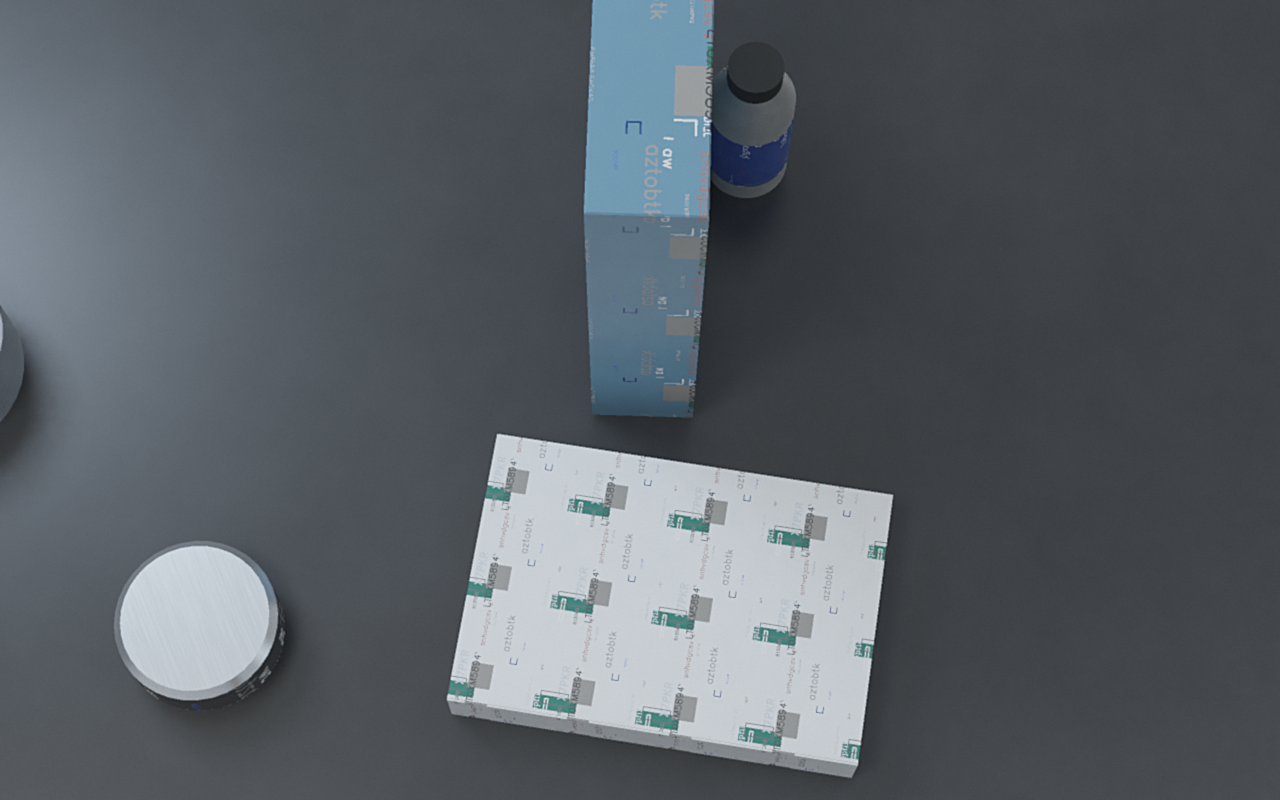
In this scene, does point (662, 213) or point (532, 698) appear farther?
point (532, 698)

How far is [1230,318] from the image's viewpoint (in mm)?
1321

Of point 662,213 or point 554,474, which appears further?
point 554,474

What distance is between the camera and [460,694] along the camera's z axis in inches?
47.69

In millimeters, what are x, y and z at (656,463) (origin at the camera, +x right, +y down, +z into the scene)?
(9, 34, 1253)

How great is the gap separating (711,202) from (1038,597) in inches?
11.35

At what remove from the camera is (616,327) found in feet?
3.85

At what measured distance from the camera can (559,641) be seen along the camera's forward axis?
1.22 m

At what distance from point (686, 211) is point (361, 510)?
1.073ft

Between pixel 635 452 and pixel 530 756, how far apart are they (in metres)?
0.18

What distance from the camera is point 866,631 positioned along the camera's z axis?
4.014 ft

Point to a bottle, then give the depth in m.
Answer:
(751, 121), 1.260 m

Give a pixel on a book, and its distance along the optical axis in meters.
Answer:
(672, 606), 1.227 meters

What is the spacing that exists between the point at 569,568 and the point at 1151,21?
0.48 meters

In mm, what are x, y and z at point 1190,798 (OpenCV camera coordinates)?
(287, 208, 1232)

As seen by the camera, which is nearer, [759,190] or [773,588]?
[773,588]

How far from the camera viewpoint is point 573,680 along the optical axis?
121.4cm

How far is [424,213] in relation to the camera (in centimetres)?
133.9

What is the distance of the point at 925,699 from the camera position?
1248 millimetres
